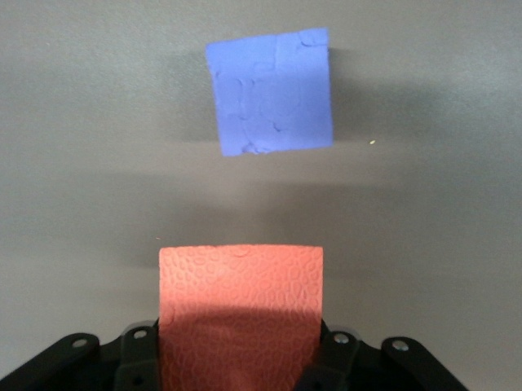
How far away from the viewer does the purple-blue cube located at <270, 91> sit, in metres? 0.165 m
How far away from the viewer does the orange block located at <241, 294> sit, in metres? 0.113 m
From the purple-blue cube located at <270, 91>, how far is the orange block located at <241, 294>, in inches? 4.1 in
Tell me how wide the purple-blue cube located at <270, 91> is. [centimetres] 6.1 cm
